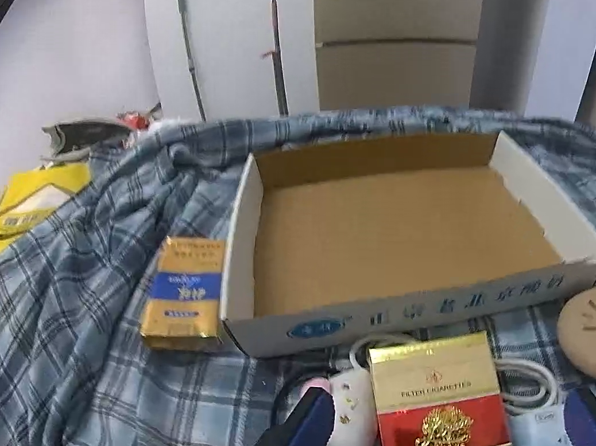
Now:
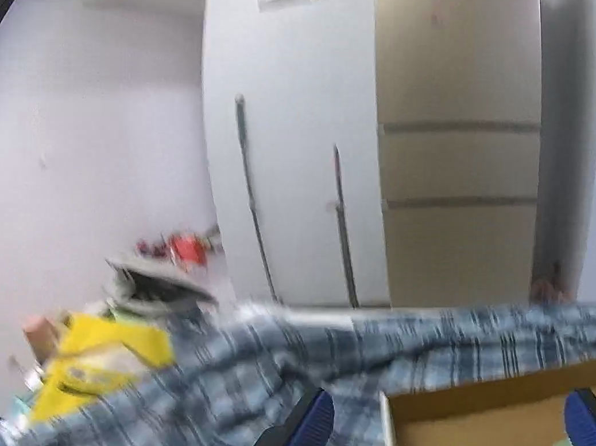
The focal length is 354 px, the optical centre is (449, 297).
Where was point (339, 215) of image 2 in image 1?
[275, 62]
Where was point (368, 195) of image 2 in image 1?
[307, 42]
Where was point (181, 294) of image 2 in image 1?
[106, 134]
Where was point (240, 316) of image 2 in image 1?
[151, 130]
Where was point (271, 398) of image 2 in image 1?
[164, 185]
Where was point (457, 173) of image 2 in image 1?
[394, 13]
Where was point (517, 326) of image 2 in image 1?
[410, 116]
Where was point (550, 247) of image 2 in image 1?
[495, 95]
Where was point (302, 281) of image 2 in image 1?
hidden
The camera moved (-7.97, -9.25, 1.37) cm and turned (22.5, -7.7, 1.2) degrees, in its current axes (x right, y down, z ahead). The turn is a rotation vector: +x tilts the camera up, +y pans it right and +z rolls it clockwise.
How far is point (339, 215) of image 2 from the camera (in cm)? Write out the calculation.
Match in image 1: (275, 62)
Lens distortion: too large to triangulate
Estimated depth ≈ 129.2 cm
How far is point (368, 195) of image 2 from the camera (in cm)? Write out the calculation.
Match in image 1: (307, 42)
Lens distortion: too large to triangulate
Estimated depth ≈ 147.8 cm
